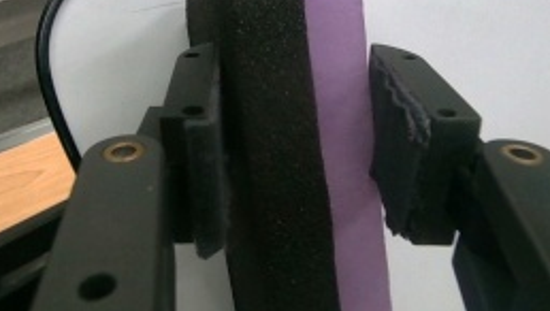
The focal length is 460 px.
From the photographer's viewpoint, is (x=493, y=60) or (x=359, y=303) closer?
(x=359, y=303)

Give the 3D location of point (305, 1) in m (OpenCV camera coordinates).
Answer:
(0.007, -0.034, 0.099)

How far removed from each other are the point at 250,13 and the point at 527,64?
126 mm

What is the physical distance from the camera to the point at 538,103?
0.179 meters

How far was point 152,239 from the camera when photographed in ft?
0.195

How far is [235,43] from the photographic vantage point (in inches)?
3.84

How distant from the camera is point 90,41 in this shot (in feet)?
0.385

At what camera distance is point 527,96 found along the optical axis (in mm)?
176

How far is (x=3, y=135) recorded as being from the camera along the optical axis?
1204 millimetres

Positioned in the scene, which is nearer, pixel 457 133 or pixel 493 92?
pixel 457 133

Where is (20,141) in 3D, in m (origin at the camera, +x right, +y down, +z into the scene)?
(-0.664, -0.037, 1.188)

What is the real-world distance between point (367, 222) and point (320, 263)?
15 millimetres

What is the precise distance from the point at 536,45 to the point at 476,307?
0.131m

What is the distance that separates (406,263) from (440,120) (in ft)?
0.314

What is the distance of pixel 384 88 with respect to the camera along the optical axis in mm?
100

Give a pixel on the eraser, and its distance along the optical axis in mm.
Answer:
(316, 167), 107 mm

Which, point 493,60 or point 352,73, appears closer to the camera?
point 352,73

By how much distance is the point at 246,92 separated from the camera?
10.0cm
